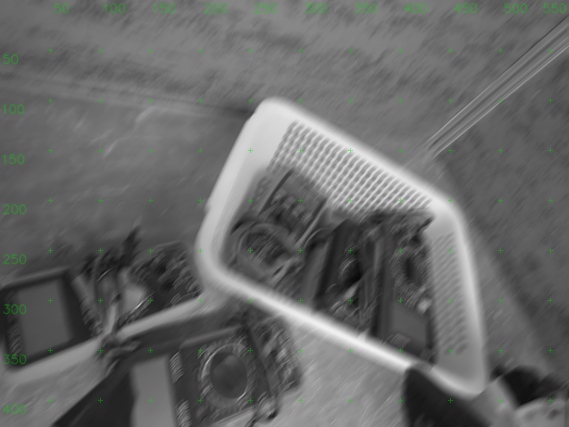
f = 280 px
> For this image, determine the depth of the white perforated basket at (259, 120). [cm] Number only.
35.7
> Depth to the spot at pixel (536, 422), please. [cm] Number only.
29.4
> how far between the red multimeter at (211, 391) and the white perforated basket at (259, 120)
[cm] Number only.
29.0
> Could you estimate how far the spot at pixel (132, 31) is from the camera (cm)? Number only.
36.4
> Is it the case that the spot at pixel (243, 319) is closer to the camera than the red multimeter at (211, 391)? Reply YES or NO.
NO
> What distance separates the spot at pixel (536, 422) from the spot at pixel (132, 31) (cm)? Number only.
62.6
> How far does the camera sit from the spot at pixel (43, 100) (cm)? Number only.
35.3
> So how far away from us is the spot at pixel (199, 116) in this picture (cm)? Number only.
46.0
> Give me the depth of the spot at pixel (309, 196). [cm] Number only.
40.6
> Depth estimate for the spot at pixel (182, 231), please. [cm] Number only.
35.4
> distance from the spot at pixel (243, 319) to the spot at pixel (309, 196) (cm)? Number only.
18.8
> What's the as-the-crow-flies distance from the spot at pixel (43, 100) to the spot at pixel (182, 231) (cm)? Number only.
24.7
